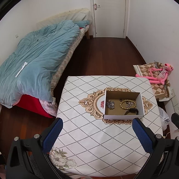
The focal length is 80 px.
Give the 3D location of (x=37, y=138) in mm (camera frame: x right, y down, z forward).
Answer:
(-54, 48, 63)

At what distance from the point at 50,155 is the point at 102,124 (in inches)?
12.25

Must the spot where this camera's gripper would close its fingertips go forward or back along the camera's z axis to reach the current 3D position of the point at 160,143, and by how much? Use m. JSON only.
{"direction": "back", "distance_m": 0.084}

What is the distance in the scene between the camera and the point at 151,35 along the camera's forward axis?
0.800 m

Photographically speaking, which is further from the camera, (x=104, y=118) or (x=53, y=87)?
(x=53, y=87)

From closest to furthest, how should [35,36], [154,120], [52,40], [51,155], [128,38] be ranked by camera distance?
[51,155] → [154,120] → [52,40] → [35,36] → [128,38]

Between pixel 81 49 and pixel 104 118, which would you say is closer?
pixel 104 118

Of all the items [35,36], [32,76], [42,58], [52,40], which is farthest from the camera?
[35,36]

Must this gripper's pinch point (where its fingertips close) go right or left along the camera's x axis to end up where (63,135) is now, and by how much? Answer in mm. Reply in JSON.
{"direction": "left", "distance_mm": 141}

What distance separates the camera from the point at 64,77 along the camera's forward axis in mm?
1219

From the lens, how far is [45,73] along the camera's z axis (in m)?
0.470

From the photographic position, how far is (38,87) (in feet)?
1.420

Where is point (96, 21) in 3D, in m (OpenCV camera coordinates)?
(0.137, -1.779, 1.673)

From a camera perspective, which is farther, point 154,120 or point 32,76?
point 32,76

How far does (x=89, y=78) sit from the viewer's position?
542 mm

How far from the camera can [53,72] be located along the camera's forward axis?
22.36 inches

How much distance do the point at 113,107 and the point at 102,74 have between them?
83.0 centimetres

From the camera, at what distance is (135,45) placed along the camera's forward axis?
4.799ft

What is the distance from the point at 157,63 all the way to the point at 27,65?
4.303ft

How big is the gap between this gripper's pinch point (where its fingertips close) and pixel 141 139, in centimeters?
7.7

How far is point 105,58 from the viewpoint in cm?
139.8

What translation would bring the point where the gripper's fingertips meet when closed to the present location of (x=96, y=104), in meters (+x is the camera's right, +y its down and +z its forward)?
(0.026, 0.037, 0.303)

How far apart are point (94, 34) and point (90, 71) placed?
4.963 feet

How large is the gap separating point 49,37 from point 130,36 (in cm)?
186.1

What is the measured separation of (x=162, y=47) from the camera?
2.093 feet

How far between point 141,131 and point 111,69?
1239 millimetres

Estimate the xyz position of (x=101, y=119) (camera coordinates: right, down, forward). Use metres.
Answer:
(0.054, 0.141, 0.383)
